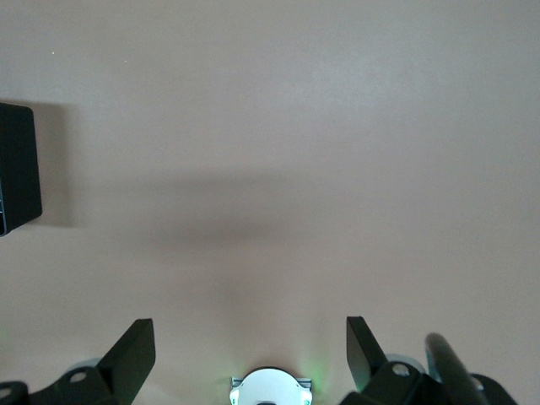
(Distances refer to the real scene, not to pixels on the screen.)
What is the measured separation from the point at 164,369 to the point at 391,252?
23.01 inches

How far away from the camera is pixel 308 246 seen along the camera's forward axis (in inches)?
26.22

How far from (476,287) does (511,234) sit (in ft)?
0.411

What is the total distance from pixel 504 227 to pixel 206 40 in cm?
66.8

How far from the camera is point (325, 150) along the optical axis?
0.617 m

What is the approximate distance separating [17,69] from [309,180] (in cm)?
59.5

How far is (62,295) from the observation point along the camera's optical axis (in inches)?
28.80

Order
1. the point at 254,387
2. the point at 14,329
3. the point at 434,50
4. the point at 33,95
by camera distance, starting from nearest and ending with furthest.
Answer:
1. the point at 434,50
2. the point at 33,95
3. the point at 254,387
4. the point at 14,329

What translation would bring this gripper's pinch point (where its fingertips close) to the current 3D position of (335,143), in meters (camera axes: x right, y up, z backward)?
(0.129, 0.174, -0.449)

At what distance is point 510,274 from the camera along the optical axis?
0.654 metres

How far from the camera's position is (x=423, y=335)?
699mm

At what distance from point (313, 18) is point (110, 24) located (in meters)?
0.366

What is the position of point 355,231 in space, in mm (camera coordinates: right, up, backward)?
(167, -55, -652)

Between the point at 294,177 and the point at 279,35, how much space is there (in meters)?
0.255

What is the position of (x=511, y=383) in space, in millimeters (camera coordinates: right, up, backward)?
(527, -395, -713)

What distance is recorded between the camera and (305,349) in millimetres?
726

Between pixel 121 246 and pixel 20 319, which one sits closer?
pixel 121 246

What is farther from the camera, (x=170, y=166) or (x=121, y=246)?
(x=121, y=246)

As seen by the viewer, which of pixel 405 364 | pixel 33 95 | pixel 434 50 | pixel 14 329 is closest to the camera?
pixel 405 364

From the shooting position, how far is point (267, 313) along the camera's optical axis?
710 millimetres

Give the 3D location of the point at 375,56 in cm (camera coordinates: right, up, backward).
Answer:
(18.1, 26.1, -57.2)

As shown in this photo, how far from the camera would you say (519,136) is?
1.933 feet

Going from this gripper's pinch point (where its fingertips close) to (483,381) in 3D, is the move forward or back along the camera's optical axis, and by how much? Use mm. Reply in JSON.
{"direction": "back", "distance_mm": 66}

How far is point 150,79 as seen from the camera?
23.84 inches

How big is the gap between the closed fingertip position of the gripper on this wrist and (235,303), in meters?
0.570

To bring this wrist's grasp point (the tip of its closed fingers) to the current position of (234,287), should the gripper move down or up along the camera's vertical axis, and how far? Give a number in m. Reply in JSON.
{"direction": "down", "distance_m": 0.119}

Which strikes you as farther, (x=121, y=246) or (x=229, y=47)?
(x=121, y=246)
